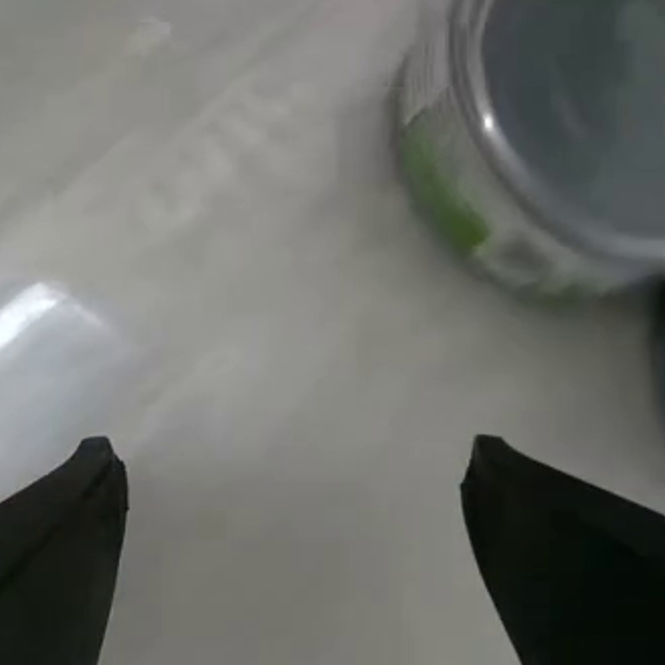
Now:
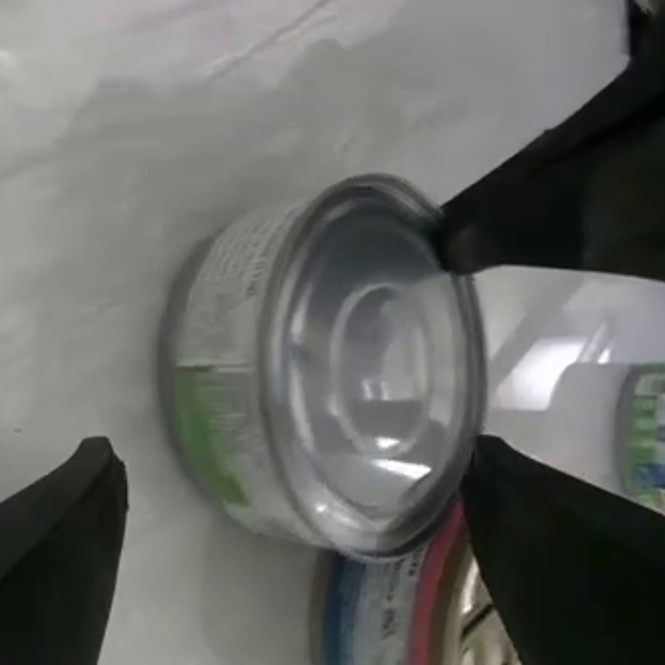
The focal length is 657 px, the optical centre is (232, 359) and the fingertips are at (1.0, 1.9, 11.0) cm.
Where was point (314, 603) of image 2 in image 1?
[653, 366]
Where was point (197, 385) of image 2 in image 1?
[419, 135]
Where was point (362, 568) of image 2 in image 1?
out of view
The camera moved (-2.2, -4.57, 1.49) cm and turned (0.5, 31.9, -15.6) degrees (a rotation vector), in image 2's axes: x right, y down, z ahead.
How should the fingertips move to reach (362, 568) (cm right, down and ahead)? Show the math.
In image 1: out of view, so can't triangulate
Estimated depth ≈ 17.0 cm
Right of the camera = (x − centre x) × depth ÷ focal length = (362 − 232) × 17.0 ÷ 657 = 3.4 cm
Down from the camera = (y − centre y) × depth ÷ focal length = (568 − 359) × 17.0 ÷ 657 = 5.4 cm
From the fingertips = (right, down, depth) − fingertips = (3.4, 5.4, 17.0) − (1.0, 1.9, 11.0) = (2.4, 3.5, 6.0) cm
Would closing now pinch that exact spot? no
